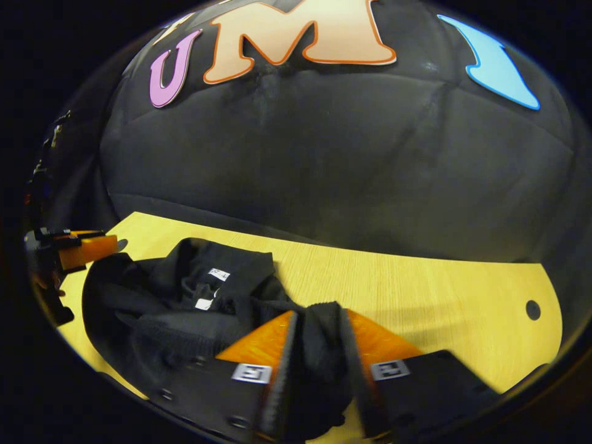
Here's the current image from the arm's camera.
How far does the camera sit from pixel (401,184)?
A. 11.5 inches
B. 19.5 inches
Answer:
A. 11.5 inches
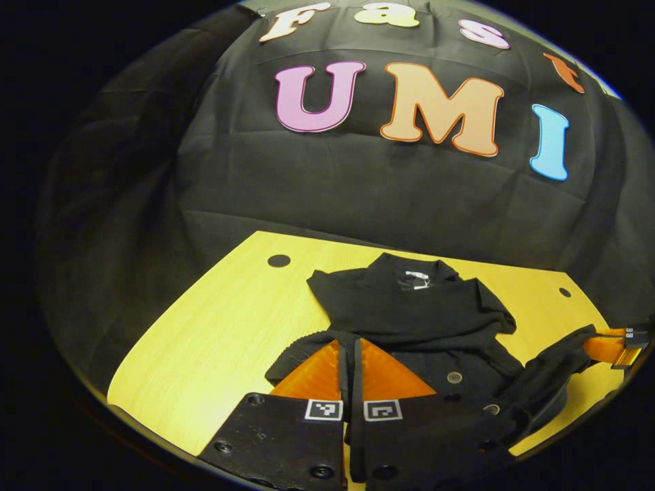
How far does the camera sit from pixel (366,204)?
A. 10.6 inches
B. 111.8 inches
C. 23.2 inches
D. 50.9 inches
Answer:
C. 23.2 inches
